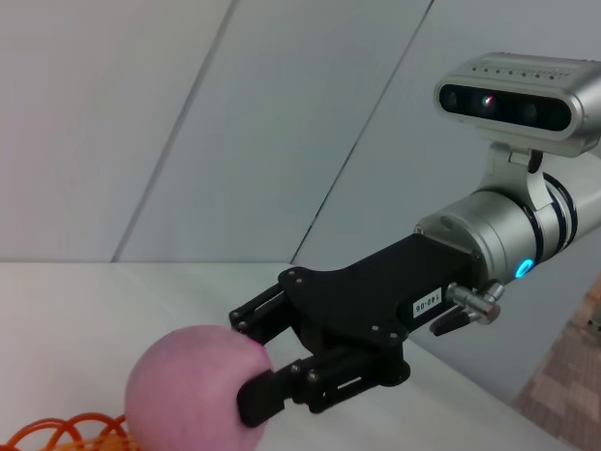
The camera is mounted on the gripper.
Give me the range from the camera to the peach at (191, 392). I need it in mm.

It's about 227 millimetres away.

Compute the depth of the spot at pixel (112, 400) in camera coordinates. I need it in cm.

It's roughly 38.4 centimetres from the lens.

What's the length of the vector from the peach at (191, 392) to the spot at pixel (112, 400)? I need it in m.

Looks like 0.182 metres.

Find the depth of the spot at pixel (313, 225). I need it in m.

0.904 metres or so.

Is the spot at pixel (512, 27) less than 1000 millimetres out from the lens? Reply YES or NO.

YES

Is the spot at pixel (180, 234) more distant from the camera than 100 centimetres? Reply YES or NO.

NO

